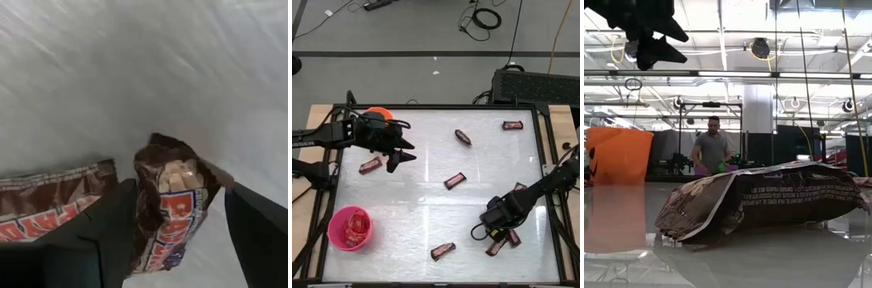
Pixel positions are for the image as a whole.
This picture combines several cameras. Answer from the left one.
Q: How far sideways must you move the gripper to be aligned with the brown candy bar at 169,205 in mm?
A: 7 mm to the left, roughly.
